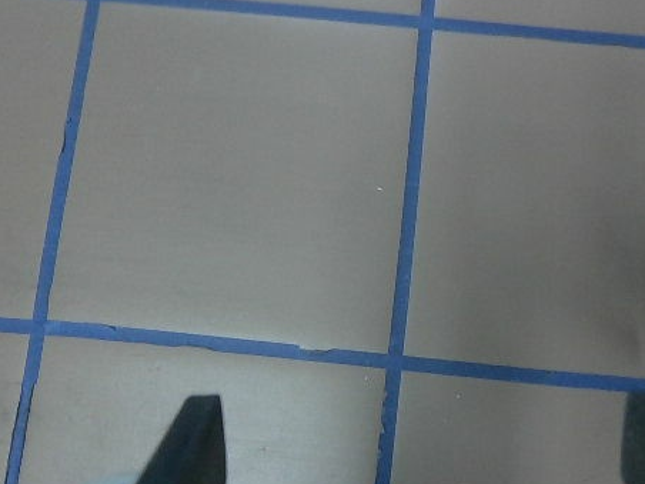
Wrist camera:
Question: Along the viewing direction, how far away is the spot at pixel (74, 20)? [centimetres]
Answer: 49.2 centimetres

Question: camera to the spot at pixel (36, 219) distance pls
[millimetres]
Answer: 472 millimetres

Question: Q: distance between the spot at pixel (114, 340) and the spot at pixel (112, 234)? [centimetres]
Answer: 7.1 centimetres

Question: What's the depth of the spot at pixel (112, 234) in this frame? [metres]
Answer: 0.466 metres

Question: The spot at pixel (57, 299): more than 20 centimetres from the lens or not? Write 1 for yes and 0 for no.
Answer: 1

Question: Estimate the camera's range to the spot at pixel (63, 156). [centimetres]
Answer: 47.7 centimetres

